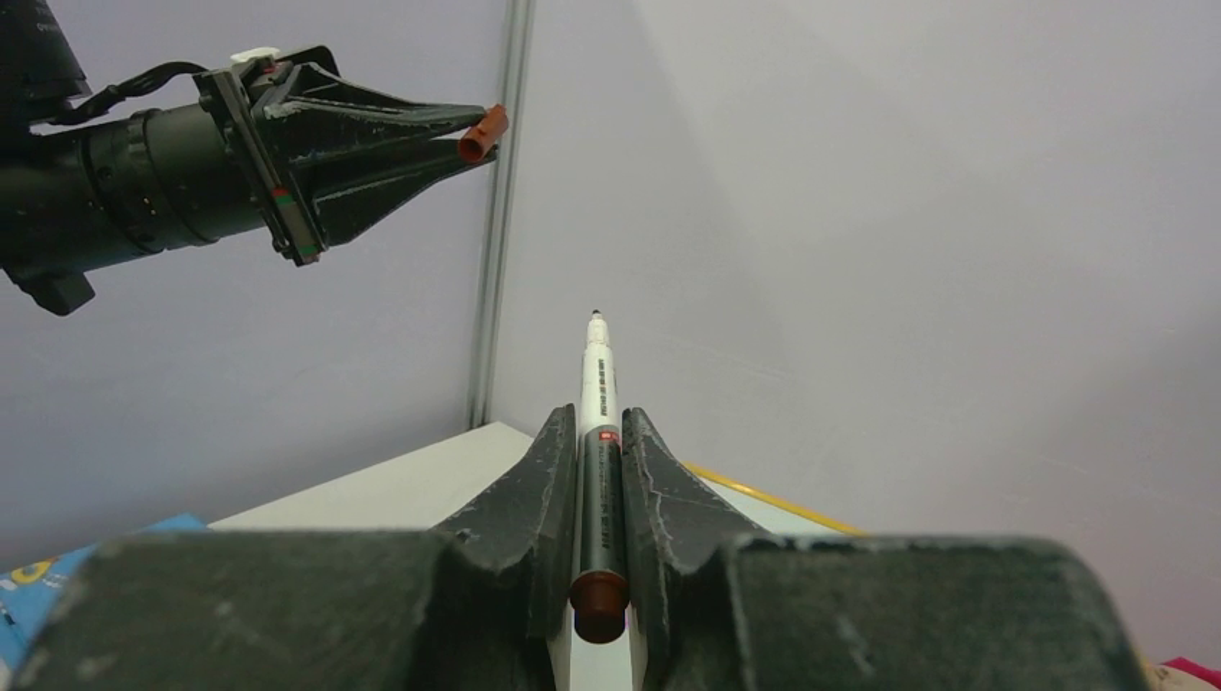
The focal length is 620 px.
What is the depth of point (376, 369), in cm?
90.0
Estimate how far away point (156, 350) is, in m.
0.66
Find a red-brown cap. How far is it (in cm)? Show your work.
Pixel: (599, 589)
Edges: (599, 572), (599, 642)
Apparent size = 642 − 572 = 70 px
Actual size ≈ 1.1 cm
Distance = focal length × actual size ÷ apparent size = 620 × 1.1 ÷ 70 = 9.7 cm
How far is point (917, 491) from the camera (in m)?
0.72
